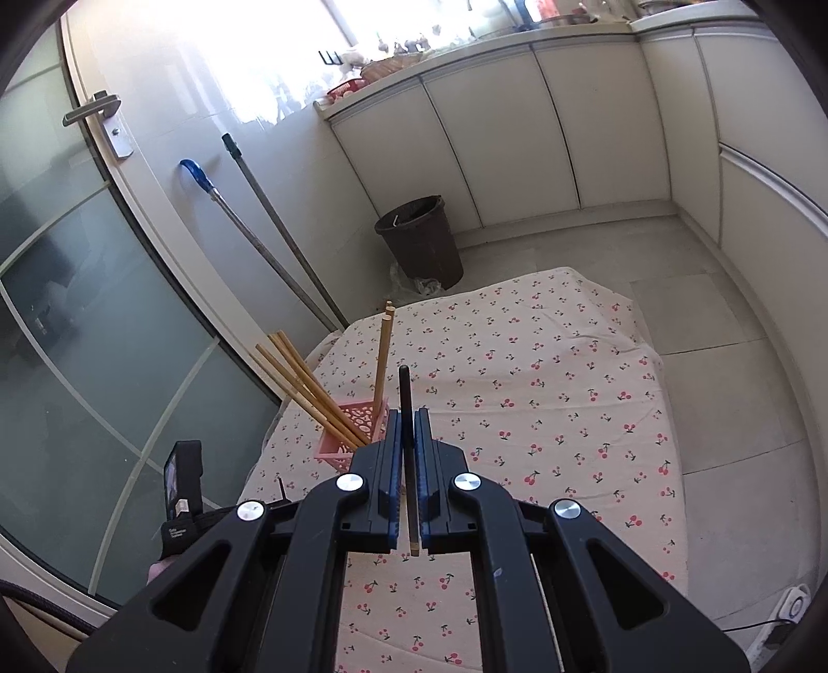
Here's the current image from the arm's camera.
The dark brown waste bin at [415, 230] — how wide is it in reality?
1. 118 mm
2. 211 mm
2.
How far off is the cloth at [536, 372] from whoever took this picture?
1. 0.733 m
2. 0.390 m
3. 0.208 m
2.
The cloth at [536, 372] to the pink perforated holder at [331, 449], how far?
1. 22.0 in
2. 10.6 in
2.
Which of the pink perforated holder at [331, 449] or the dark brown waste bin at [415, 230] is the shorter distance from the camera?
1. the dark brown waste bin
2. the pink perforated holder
2.
